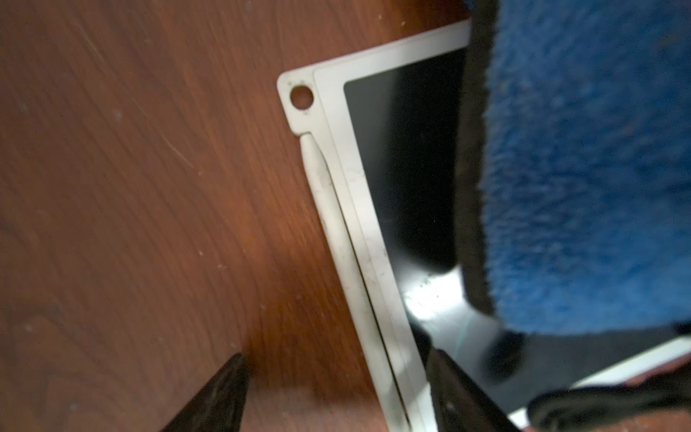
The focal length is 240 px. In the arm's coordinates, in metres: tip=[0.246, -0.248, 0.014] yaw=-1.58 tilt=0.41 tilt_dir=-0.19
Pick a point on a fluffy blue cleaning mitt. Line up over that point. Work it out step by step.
Fluffy blue cleaning mitt: at (586, 177)
Spot straight below the gripper: (339, 353)
Offset right in the picture ≈ 0.054 m
Offset up in the picture ≈ 0.063 m
Picture right, in the arm's axes = (cos(yaw), sin(yaw)) = (cos(-1.58), sin(-1.58)) = (-0.009, -1.000)
Picture up, in the arm's axes = (-sin(yaw), cos(yaw)) = (1.000, -0.009)
Move = offset right · picture right + offset up · picture up = 0.054 · (-0.009, -1.000) + 0.063 · (1.000, -0.009) = (0.063, -0.055) m
Goal = tip + move = (0.246, -0.248) + (0.063, -0.055) = (0.309, -0.303) m
Distance to move = √(0.063² + (-0.055)²) = 0.084 m
Lined up to begin with (within 0.02 m)? 0.084 ≥ 0.02, so no
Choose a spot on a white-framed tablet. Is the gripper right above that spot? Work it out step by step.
White-framed tablet: at (322, 126)
Spot straight below the gripper: (339, 353)
Offset right in the picture ≈ -0.006 m
Offset up in the picture ≈ 0.084 m
Picture right, in the arm's axes = (cos(yaw), sin(yaw)) = (cos(-1.58), sin(-1.58)) = (-0.009, -1.000)
Picture up, in the arm's axes = (-sin(yaw), cos(yaw)) = (1.000, -0.009)
Move = offset right · picture right + offset up · picture up = -0.006 · (-0.009, -1.000) + 0.084 · (1.000, -0.009) = (0.084, 0.005) m
Goal = tip + move = (0.246, -0.248) + (0.084, 0.005) = (0.330, -0.243) m
Distance to move = √(0.084² + 0.005²) = 0.084 m
Lined up (within 0.02 m)? 0.084 ≥ 0.02, so no
